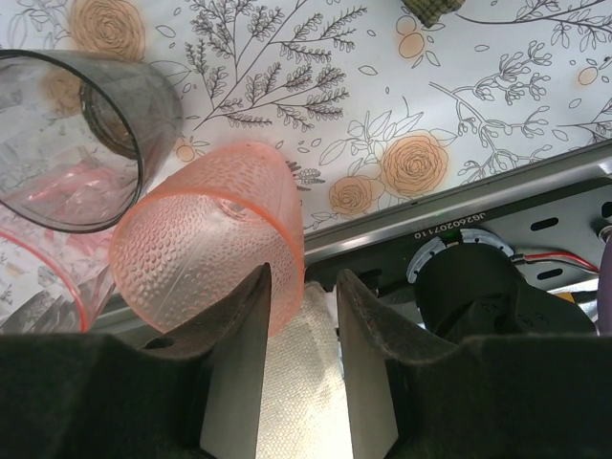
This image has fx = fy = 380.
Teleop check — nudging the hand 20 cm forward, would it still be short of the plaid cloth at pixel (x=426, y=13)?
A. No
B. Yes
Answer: A
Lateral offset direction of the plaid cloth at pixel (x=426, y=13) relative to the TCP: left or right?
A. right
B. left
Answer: A
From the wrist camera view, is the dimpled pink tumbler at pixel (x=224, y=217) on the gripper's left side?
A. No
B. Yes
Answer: B
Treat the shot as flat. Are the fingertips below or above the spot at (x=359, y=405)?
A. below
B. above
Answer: B
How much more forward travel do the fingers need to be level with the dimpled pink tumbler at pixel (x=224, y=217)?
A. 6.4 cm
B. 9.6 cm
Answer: A
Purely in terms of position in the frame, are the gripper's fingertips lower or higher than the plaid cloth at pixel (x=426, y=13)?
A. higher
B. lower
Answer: B
